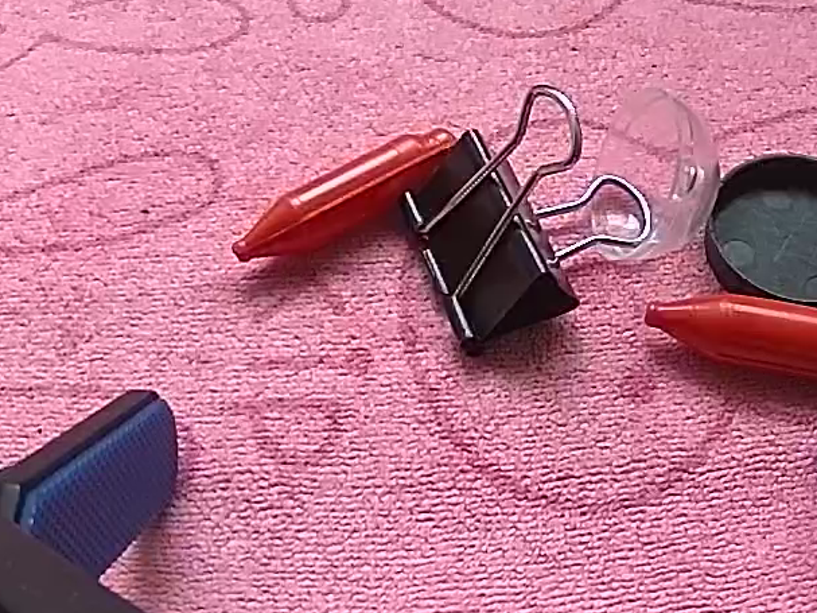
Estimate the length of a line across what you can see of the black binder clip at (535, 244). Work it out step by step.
Real size ≈ 3.7 cm
Edges: (463, 132), (575, 306)
Apparent size = sqrt((575 - 463)^2 + (306 - 132)^2) = 207 px
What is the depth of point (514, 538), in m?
0.145
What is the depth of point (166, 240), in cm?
18.2
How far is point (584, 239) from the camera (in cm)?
18.2
